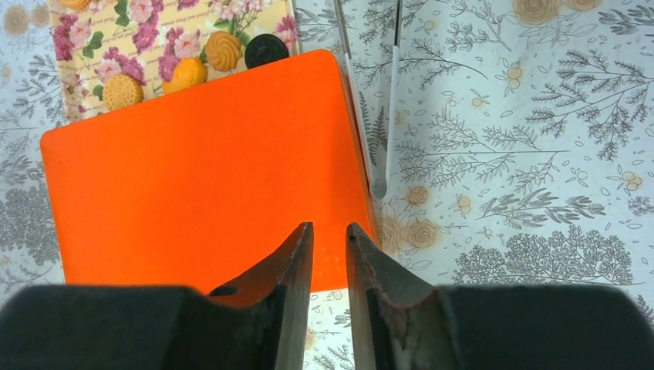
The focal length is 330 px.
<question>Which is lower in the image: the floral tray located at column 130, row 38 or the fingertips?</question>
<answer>The fingertips.</answer>
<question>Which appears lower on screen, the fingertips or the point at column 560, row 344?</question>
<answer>The point at column 560, row 344.</answer>
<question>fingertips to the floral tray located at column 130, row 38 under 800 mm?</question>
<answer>Yep.</answer>
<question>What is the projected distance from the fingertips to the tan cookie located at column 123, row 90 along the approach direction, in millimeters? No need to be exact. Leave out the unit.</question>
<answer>250</answer>
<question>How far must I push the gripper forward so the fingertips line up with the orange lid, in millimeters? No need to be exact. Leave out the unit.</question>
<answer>122</answer>
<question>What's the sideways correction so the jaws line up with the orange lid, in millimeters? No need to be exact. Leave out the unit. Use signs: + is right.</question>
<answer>-129</answer>
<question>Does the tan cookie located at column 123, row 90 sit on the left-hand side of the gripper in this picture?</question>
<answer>Yep.</answer>
